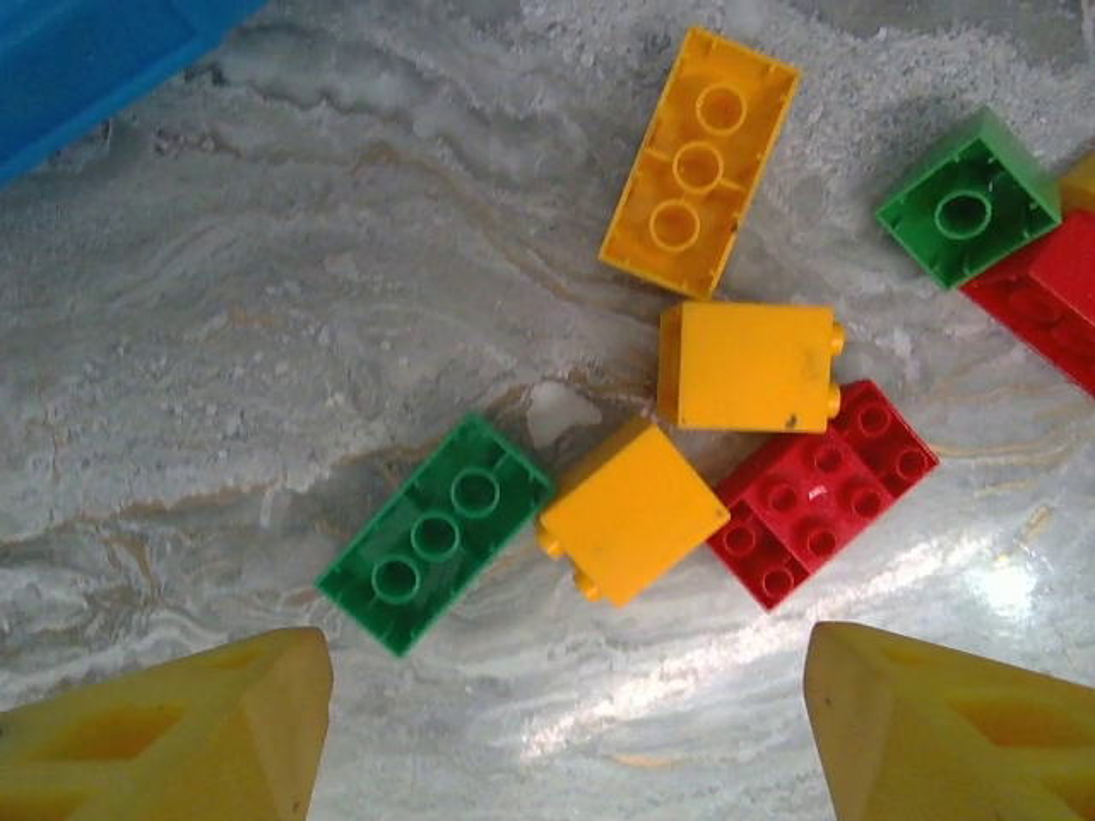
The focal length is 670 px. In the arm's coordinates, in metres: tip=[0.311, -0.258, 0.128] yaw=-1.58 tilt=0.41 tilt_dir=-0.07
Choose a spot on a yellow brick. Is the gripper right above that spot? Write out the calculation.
Yellow brick: pixel (633, 508)
Spot straight below the gripper: (557, 539)
Gap right in the image ~ 0.019 m
Gap up in the image ~ 0.008 m
Image right, in the arm's axes = (cos(yaw), sin(yaw)) = (cos(-1.58), sin(-1.58)) = (-0.009, -1.000)
Image up, in the arm's axes = (-sin(yaw), cos(yaw)) = (1.000, -0.009)
Move = gap right * image right + gap up * image up = 0.019 * (-0.009, -1.000) + 0.008 * (1.000, -0.009) = (0.008, -0.019) m
Goal = tip + move = (0.311, -0.258) + (0.008, -0.019) = (0.319, -0.277) m
Distance to move = sqrt(0.008**2 + (-0.019)**2) = 0.021 m
Lined up (within 0.02 m)? 0.021 >= 0.02, so no
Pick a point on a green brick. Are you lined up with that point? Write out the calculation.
Green brick: pixel (979, 197)
Spot straight below the gripper: (557, 539)
Gap right in the image ~ 0.111 m
Gap up in the image ~ 0.088 m
Image right, in the arm's axes = (cos(yaw), sin(yaw)) = (cos(-1.58), sin(-1.58)) = (-0.009, -1.000)
Image up, in the arm's axes = (-sin(yaw), cos(yaw)) = (1.000, -0.009)
Move = gap right * image right + gap up * image up = 0.111 * (-0.009, -1.000) + 0.088 * (1.000, -0.009) = (0.087, -0.112) m
Goal = tip + move = (0.311, -0.258) + (0.087, -0.112) = (0.398, -0.370) m
Distance to move = sqrt(0.087**2 + (-0.112)**2) = 0.142 m
Lined up (within 0.02 m)? 0.142 >= 0.02, so no
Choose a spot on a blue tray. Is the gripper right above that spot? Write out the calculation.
Blue tray: pixel (77, 59)
Spot straight below the gripper: (557, 539)
Gap right in the image ~ -0.107 m
Gap up in the image ~ 0.114 m
Image right, in the arm's axes = (cos(yaw), sin(yaw)) = (cos(-1.58), sin(-1.58)) = (-0.009, -1.000)
Image up, in the arm's axes = (-sin(yaw), cos(yaw)) = (1.000, -0.009)
Move = gap right * image right + gap up * image up = -0.107 * (-0.009, -1.000) + 0.114 * (1.000, -0.009) = (0.115, 0.106) m
Goal = tip + move = (0.311, -0.258) + (0.115, 0.106) = (0.426, -0.152) m
Distance to move = sqrt(0.115**2 + 0.106**2) = 0.156 m
Lined up (within 0.02 m)? 0.156 >= 0.02, so no
